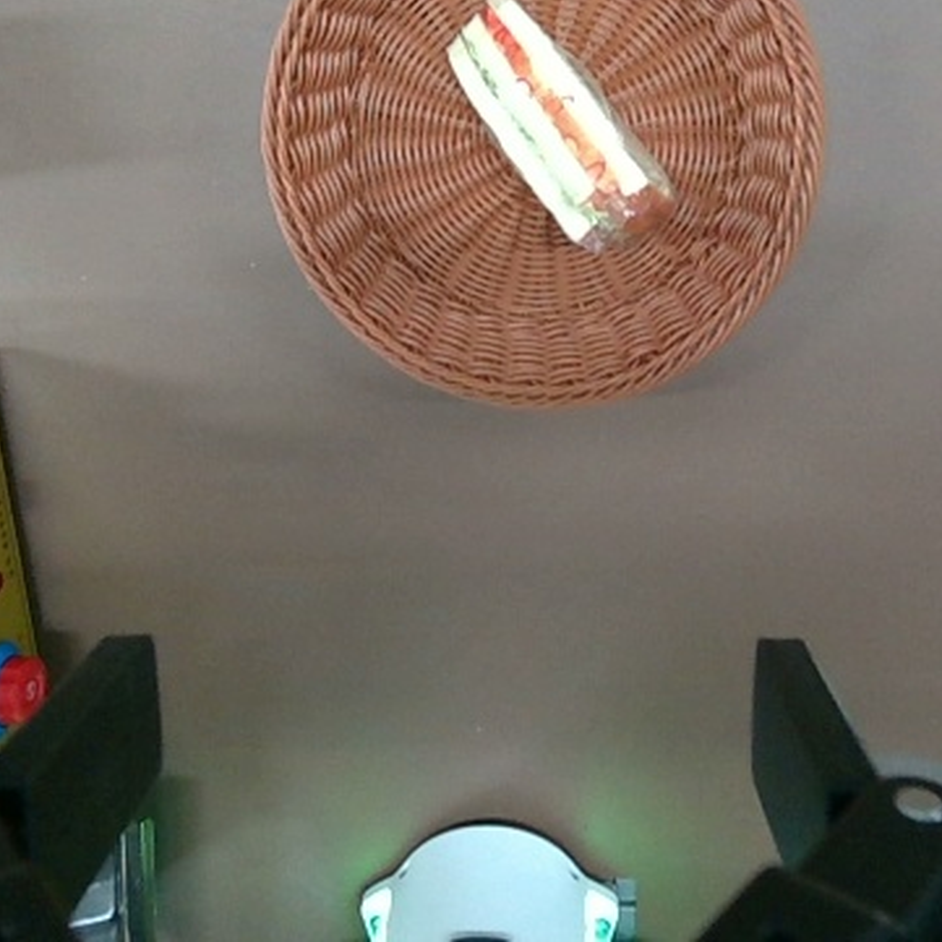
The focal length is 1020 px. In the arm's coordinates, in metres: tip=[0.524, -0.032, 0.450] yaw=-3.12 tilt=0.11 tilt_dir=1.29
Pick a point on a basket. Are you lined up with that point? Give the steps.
Basket: at (379, 249)
Going straight down, the gripper lands at: (538, 216)
Error right in the picture ≈ -0.091 m
Error up in the picture ≈ -0.017 m
Picture right, in the arm's axes = (cos(yaw), sin(yaw)) = (cos(-3.12), sin(-3.12)) = (-1.000, -0.022)
Picture up, in the arm's axes = (-sin(yaw), cos(yaw)) = (0.022, -1.000)
Move = error right * picture right + error up * picture up = -0.091 * (-1.000, -0.022) + (-0.017) * (0.022, -1.000) = (0.091, 0.019) m
Target = tip + move = (0.524, -0.032) + (0.091, 0.019) = (0.615, -0.013) m
Length of the move = sqrt(0.091^2 + 0.019^2) = 0.093 m
Lined up (within 0.02 m)? 0.093 >= 0.02, so no
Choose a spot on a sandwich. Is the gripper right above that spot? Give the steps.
Sandwich: at (559, 123)
Going straight down, the gripper lands at: (538, 216)
Error right in the picture ≈ 0.013 m
Error up in the picture ≈ 0.060 m
Picture right, in the arm's axes = (cos(yaw), sin(yaw)) = (cos(-3.12), sin(-3.12)) = (-1.000, -0.022)
Picture up, in the arm's axes = (-sin(yaw), cos(yaw)) = (0.022, -1.000)
Move = error right * picture right + error up * picture up = 0.013 * (-1.000, -0.022) + 0.060 * (0.022, -1.000) = (-0.012, -0.060) m
Target = tip + move = (0.524, -0.032) + (-0.012, -0.060) = (0.512, -0.092) m
Length of the move = sqrt((-0.012)^2 + (-0.060)^2) = 0.061 m
Lined up (within 0.02 m)? 0.061 >= 0.02, so no
